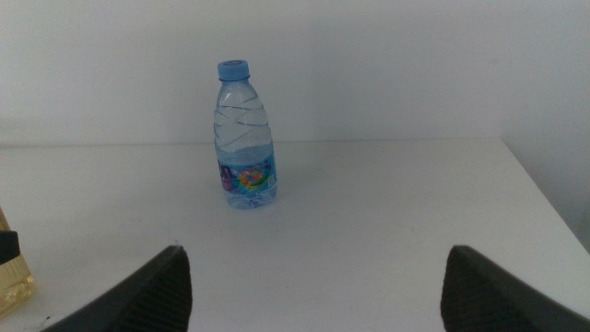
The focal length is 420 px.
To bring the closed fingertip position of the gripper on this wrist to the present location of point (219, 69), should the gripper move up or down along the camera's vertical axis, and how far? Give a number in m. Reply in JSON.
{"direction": "up", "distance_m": 0.135}

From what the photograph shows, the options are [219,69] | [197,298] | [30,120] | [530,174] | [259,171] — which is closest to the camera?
[197,298]

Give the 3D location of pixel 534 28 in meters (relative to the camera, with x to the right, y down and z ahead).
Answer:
(0.322, -0.184, 0.549)

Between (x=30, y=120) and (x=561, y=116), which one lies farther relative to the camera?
(x=30, y=120)

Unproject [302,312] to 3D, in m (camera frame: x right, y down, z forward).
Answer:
(0.011, 0.117, 0.339)

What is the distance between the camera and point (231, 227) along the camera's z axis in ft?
1.50

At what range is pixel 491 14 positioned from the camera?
0.55 metres

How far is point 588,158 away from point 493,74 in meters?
0.20

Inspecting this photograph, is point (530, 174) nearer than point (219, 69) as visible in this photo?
No

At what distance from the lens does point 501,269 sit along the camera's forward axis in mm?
100

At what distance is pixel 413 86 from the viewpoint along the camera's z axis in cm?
60.2

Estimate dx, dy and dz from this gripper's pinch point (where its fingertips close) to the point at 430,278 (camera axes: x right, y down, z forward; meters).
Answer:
(0.116, 0.064, 0.245)

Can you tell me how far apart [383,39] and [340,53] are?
0.198 ft

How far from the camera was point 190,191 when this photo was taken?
53.8 centimetres

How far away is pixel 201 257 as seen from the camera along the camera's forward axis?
411mm

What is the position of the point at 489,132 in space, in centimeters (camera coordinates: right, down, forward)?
(29.8, -5.3, 62.3)

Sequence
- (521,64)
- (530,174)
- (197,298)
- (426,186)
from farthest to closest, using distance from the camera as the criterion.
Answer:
1. (530,174)
2. (521,64)
3. (426,186)
4. (197,298)

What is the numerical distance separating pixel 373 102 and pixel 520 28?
0.21 m

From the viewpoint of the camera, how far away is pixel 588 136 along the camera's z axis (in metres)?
0.61

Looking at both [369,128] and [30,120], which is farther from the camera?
[30,120]

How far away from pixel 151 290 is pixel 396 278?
0.31m

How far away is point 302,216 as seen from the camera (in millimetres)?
468

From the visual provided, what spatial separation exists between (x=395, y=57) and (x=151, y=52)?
0.35 meters

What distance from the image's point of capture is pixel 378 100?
0.62 meters

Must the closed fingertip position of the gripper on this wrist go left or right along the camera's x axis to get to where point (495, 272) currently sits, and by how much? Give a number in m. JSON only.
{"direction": "right", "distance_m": 0.041}

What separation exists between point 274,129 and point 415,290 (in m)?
0.37

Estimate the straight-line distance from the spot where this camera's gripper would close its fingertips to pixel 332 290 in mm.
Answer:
252
